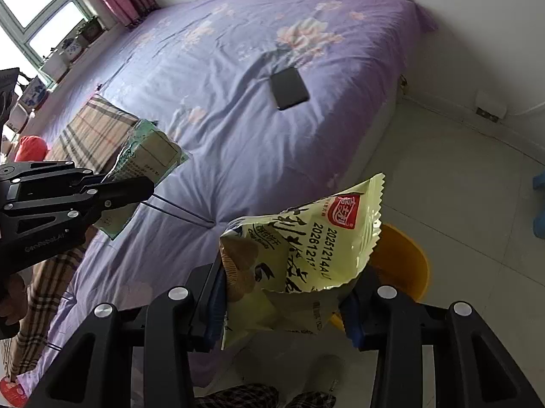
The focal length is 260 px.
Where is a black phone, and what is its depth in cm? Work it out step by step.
Location: (287, 86)
Opposite edges: (272, 94), (303, 81)
Size in pixels = sqrt((303 - 272)**2 + (94 - 81)**2) = 34 px
True size ~ 8.2 cm
Distance = focal length * true size / size in pixels = 260 * 8.2 / 34 = 62.7 cm
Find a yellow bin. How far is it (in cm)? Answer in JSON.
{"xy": [398, 261], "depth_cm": 55.6}
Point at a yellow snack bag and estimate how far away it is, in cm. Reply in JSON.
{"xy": [294, 263], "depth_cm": 9.4}
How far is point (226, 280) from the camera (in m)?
0.096
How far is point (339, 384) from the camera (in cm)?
60.0
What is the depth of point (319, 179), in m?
0.524
